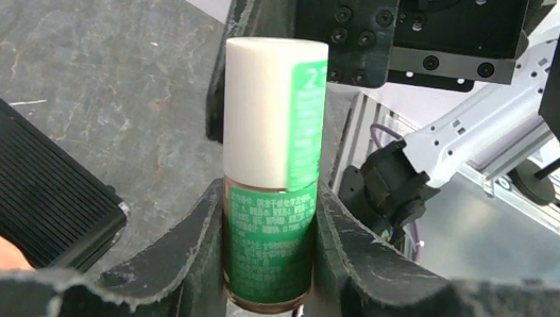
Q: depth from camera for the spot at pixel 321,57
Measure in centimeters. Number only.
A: 9.7
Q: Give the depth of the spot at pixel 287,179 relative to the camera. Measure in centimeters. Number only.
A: 10.1
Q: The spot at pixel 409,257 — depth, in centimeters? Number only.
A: 65.2
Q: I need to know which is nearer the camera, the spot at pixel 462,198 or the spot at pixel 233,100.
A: spot at pixel 233,100
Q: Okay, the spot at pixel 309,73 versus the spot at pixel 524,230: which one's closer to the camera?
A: spot at pixel 309,73
